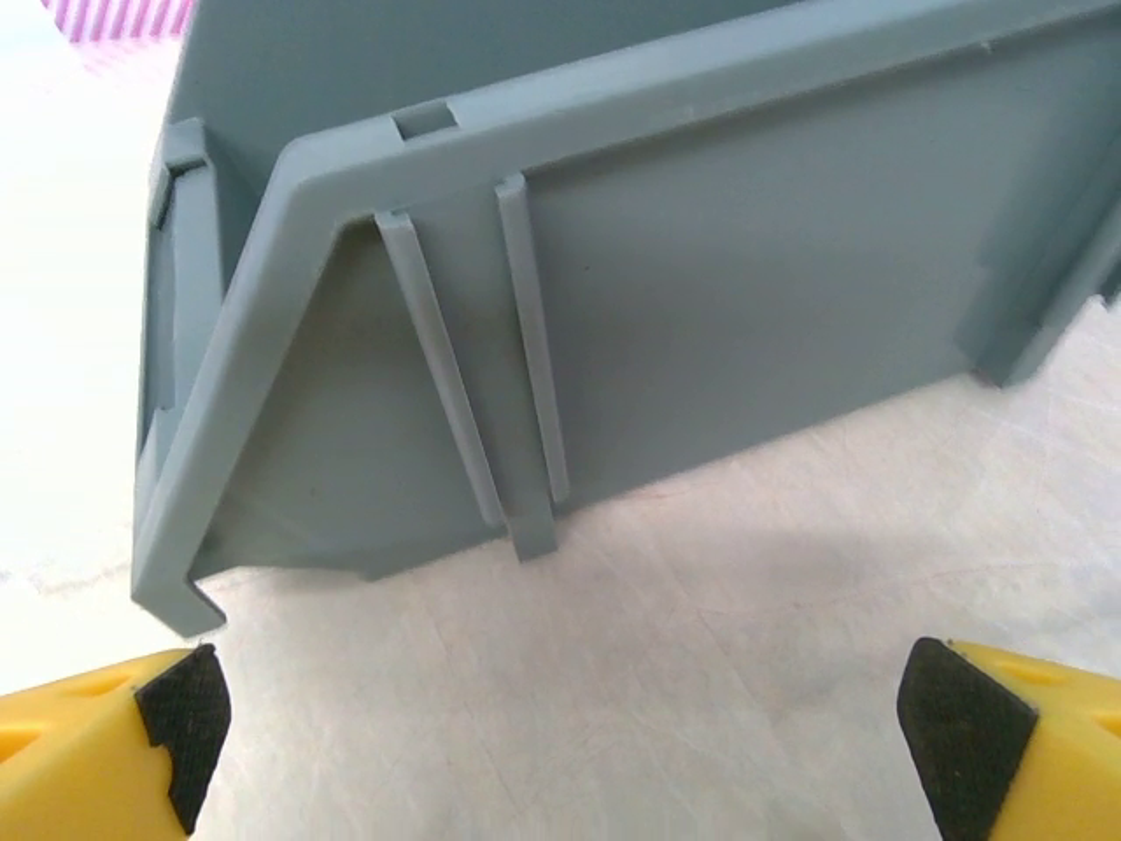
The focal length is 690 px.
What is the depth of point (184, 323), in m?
0.157
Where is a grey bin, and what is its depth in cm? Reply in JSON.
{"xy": [500, 263], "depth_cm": 10.0}
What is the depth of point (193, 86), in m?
0.193
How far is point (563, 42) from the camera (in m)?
0.208
